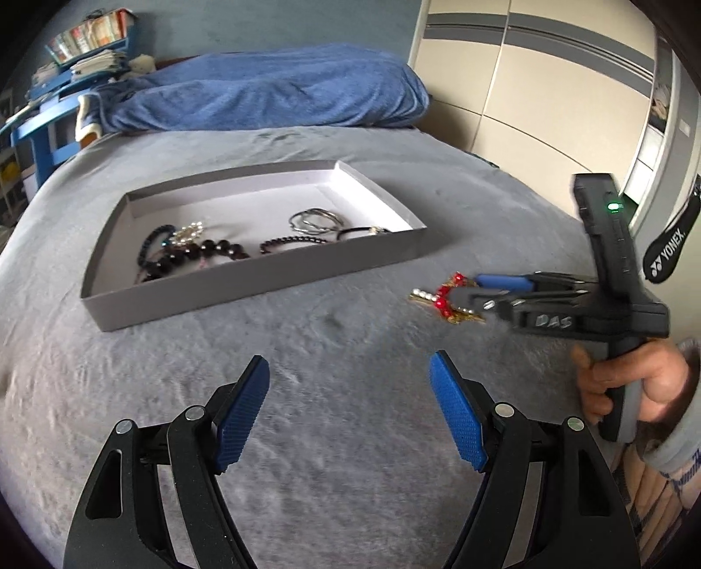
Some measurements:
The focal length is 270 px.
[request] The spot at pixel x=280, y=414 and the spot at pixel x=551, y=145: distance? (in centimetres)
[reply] The distance is about 145.3 centimetres.
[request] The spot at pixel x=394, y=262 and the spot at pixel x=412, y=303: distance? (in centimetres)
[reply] The distance is about 5.1 centimetres.
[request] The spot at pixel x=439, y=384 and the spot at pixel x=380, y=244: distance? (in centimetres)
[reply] The distance is about 14.1 centimetres.
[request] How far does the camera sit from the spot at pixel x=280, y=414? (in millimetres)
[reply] Depth: 131 millimetres.
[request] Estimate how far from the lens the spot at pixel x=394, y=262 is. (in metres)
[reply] I'd estimate 0.247 metres.
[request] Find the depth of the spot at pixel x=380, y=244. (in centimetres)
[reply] Roughly 22.0 centimetres from the viewpoint.
